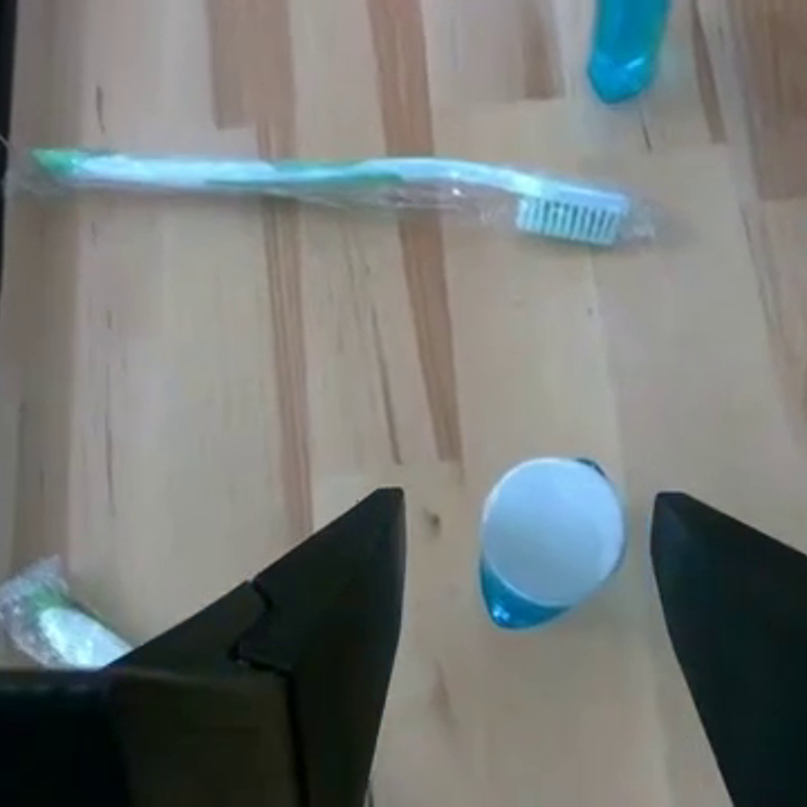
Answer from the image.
Query: How wide must the gripper open to fit around the white round cap at column 548, row 541? Round it.
Result: 0.02 m
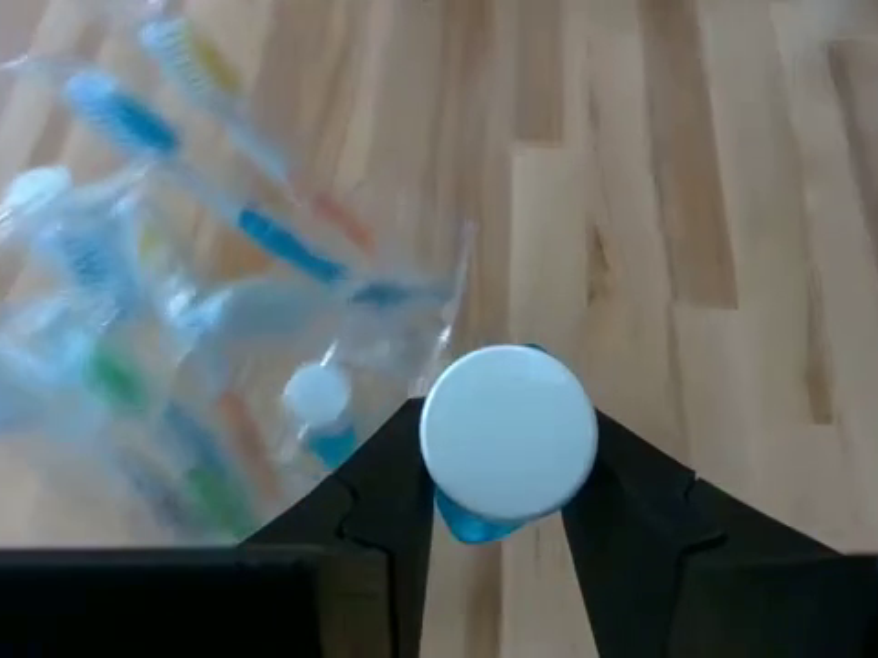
Query: How wide must the gripper open to fit around the white cap at column 505, row 435? Round it.
Result: 0.02 m
